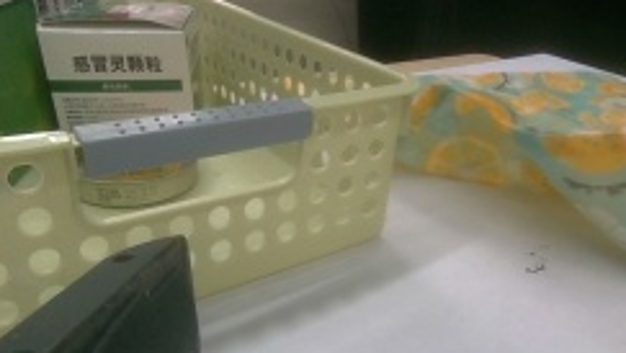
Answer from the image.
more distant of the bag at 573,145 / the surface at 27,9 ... The surface at 27,9
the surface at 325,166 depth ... 10 inches
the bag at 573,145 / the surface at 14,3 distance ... 12 inches
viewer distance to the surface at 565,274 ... 10 inches
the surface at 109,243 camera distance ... 8 inches
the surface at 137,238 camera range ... 8 inches
